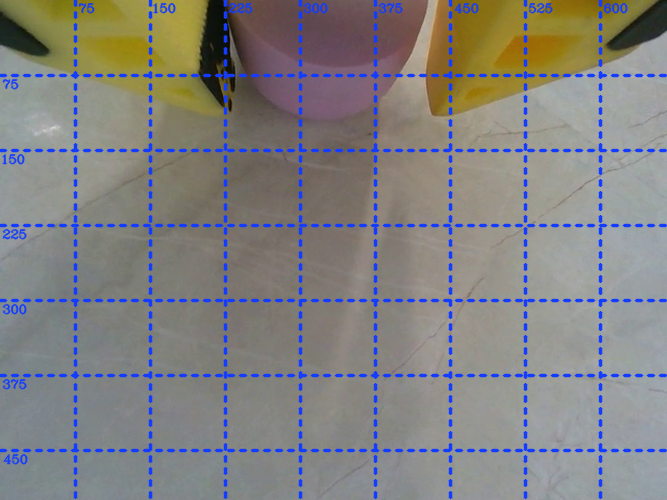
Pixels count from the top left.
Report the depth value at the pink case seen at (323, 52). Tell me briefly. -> 0.075 metres or so.
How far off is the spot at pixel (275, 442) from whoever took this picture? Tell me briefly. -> It's roughly 0.081 metres from the lens.
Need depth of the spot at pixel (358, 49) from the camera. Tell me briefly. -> About 0.076 metres from the camera.
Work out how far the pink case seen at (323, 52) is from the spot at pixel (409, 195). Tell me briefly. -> Around 0.038 metres, point to point.
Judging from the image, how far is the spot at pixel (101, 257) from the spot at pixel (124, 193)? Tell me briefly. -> The distance is about 0.015 metres.
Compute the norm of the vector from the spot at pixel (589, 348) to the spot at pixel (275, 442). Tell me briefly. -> roughly 0.074 metres
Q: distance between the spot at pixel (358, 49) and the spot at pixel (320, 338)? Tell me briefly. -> It's about 0.057 metres.
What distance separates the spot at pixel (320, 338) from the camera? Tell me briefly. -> 0.087 metres, roughly.
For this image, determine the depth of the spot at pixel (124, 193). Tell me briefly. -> It's about 0.087 metres away.
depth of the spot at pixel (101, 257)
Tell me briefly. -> Its depth is about 0.084 metres.
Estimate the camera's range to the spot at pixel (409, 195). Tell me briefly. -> Around 0.097 metres.
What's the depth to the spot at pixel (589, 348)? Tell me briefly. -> 0.095 metres or so.
